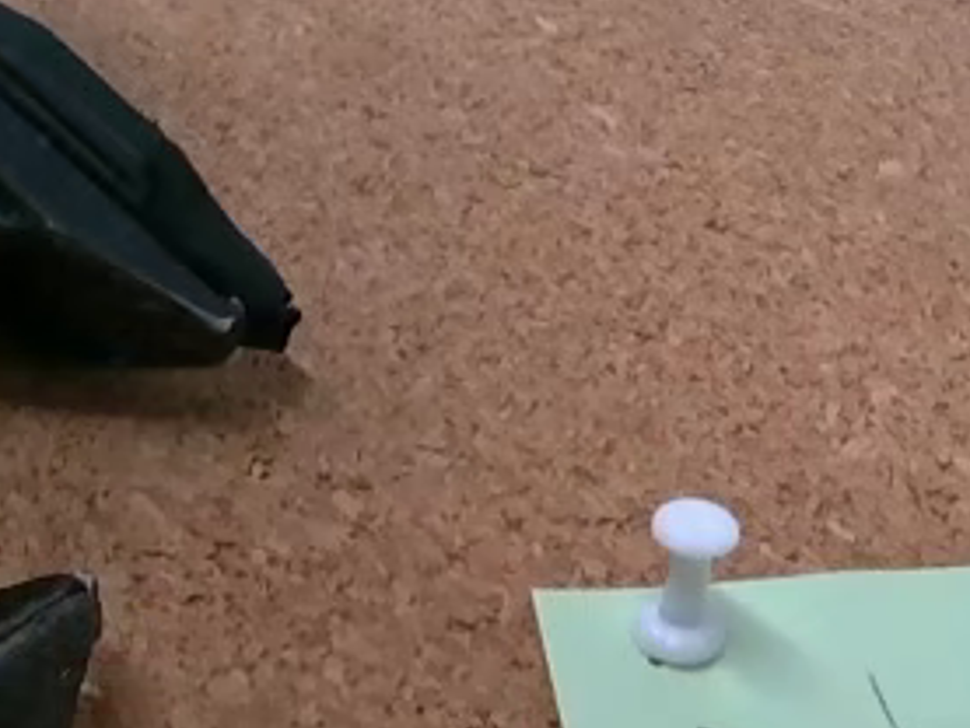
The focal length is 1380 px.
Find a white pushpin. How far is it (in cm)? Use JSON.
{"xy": [681, 628], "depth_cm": 11.2}
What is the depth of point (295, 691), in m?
0.11
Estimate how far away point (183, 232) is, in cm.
12.1
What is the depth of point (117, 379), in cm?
13.5
